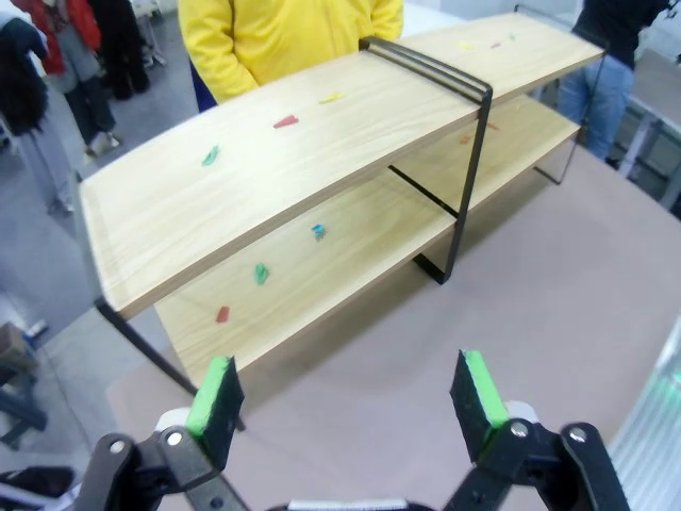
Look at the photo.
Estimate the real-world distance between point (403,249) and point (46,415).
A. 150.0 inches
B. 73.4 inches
B. 73.4 inches
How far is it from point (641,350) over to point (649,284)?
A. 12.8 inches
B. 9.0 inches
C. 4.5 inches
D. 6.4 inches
D. 6.4 inches
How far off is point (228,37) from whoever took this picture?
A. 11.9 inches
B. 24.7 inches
B. 24.7 inches
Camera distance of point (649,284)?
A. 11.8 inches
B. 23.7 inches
B. 23.7 inches
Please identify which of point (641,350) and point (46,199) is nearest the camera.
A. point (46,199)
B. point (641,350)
B. point (641,350)
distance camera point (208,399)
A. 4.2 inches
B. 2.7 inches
A. 4.2 inches
